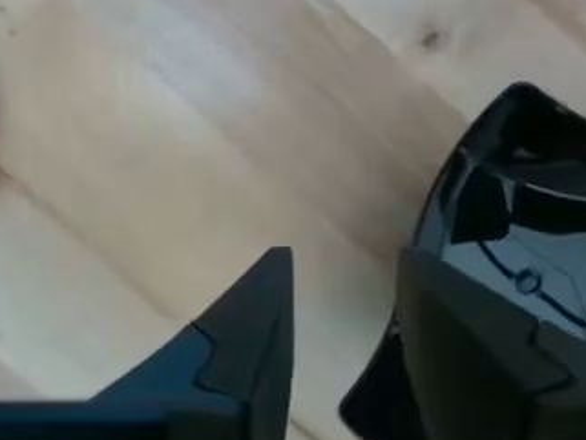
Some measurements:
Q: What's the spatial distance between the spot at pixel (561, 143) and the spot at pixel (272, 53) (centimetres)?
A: It comes to 7.1 centimetres.
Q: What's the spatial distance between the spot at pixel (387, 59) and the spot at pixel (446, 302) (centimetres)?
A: It comes to 8.3 centimetres.
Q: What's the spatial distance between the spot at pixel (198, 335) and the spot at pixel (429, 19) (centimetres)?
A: It comes to 10.6 centimetres.
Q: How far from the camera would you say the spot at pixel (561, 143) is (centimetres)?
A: Its depth is about 12.2 centimetres.
